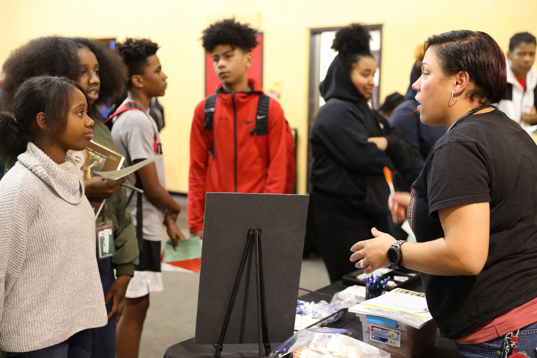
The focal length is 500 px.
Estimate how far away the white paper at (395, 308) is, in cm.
139.3
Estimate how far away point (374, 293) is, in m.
1.711
